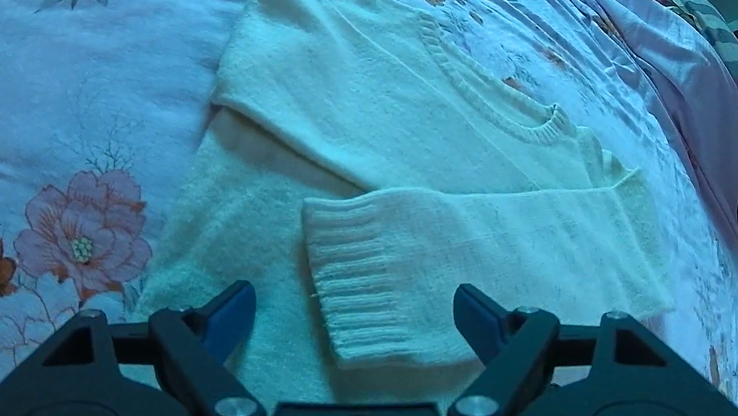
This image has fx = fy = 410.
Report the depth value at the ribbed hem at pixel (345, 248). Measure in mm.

178 millimetres

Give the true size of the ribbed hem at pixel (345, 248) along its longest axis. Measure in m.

0.073 metres

